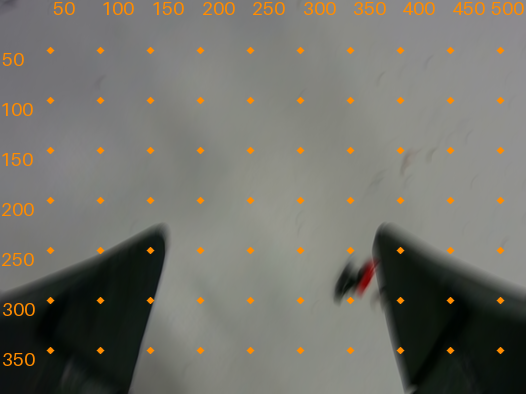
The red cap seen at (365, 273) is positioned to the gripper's right.
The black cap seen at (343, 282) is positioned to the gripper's right.
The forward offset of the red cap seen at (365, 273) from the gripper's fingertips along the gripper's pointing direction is 9.8 centimeters.
